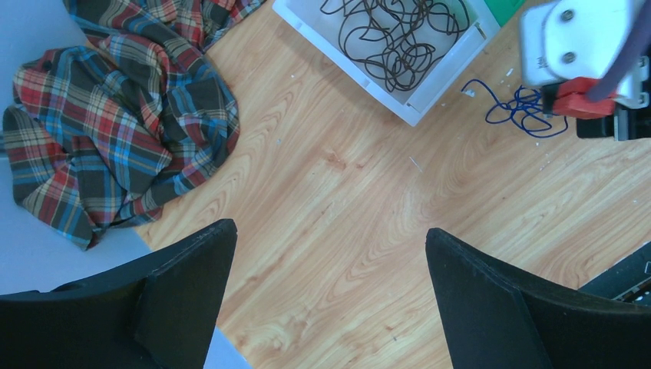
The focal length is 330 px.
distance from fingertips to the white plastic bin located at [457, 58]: 0.249 m
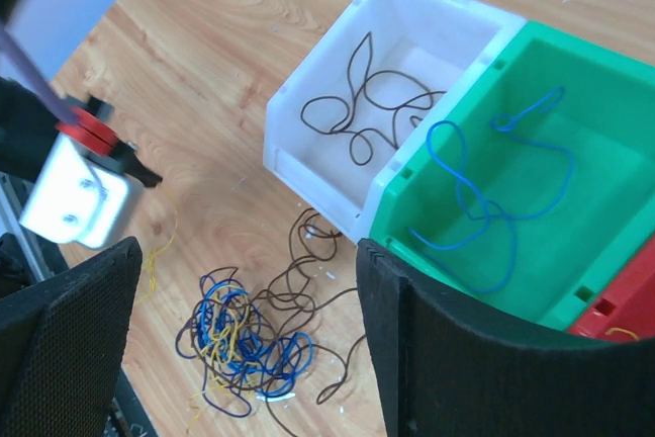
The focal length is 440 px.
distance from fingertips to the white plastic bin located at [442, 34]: 0.276 m
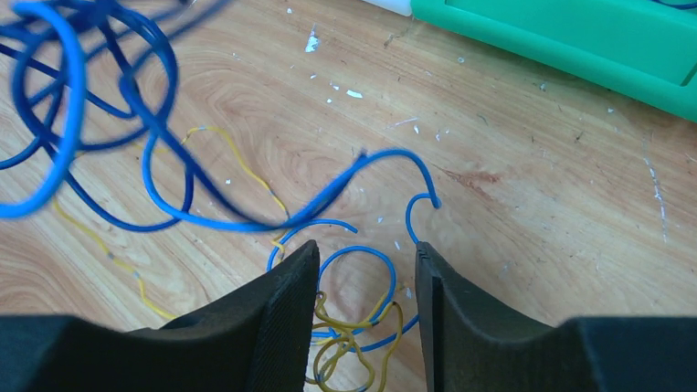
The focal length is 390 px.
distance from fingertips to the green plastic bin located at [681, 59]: 0.123 m
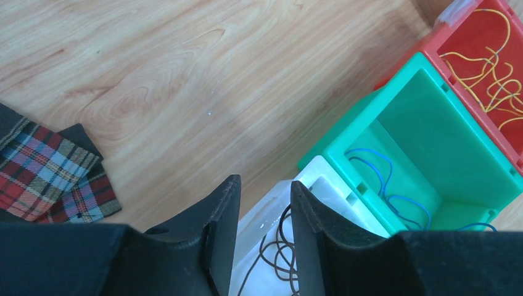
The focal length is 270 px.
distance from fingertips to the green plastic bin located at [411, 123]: 0.168 m
